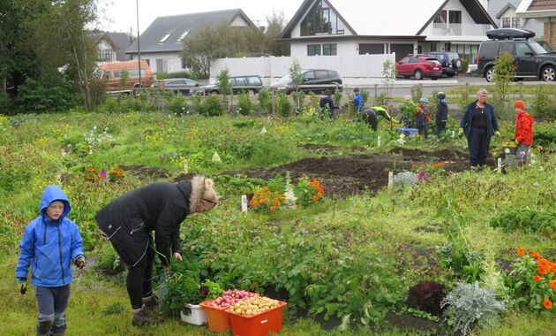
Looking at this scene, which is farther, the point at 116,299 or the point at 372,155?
the point at 372,155

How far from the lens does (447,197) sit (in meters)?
7.80

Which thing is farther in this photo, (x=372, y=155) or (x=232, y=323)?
(x=372, y=155)

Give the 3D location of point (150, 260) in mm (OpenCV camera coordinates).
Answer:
(-1256, 909, 7734)

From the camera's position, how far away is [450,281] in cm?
752

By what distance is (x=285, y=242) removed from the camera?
26.2ft

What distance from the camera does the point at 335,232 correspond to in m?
9.70

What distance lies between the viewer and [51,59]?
35.8 meters

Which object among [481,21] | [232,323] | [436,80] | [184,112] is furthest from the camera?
[481,21]

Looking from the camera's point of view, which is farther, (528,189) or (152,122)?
(152,122)

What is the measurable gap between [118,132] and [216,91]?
2079cm

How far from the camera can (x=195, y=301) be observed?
7426 mm

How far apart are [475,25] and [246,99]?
36622 mm

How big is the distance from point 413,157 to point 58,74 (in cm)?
2450

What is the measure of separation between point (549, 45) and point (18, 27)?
23.8 m

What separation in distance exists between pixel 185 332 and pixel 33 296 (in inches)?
84.3

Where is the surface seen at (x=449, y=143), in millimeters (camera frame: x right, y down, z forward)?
(4254, -601, 19453)

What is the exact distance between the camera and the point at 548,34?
3281 centimetres

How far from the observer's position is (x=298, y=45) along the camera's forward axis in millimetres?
60531

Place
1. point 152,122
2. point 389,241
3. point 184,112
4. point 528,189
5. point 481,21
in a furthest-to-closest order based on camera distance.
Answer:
point 481,21 → point 184,112 → point 152,122 → point 528,189 → point 389,241

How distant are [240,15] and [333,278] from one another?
218 feet

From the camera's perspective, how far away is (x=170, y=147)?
733 inches

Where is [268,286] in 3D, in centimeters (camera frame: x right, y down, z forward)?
(-9, 119, 790)
